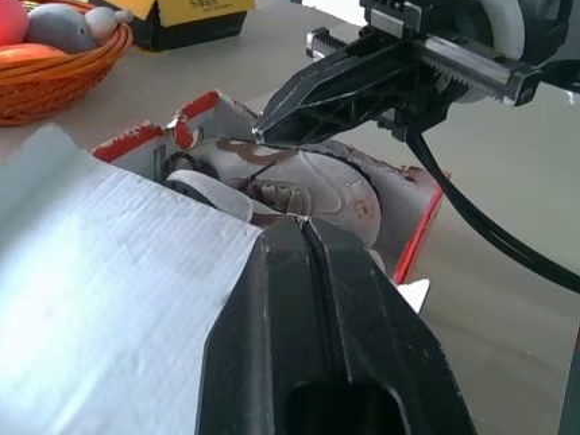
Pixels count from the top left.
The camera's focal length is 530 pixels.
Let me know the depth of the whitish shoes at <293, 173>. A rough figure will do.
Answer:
The whitish shoes at <293, 173> sits about 0.35m away.
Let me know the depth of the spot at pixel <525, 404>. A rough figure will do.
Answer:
The spot at pixel <525, 404> sits about 0.32m away.
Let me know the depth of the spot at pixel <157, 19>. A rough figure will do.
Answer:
The spot at pixel <157, 19> sits about 0.64m away.
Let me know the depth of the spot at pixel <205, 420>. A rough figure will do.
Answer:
The spot at pixel <205, 420> sits about 0.06m away.
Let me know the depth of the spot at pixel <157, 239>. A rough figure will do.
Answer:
The spot at pixel <157, 239> sits about 0.27m away.
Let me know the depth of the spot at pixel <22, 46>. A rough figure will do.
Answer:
The spot at pixel <22, 46> sits about 0.45m away.
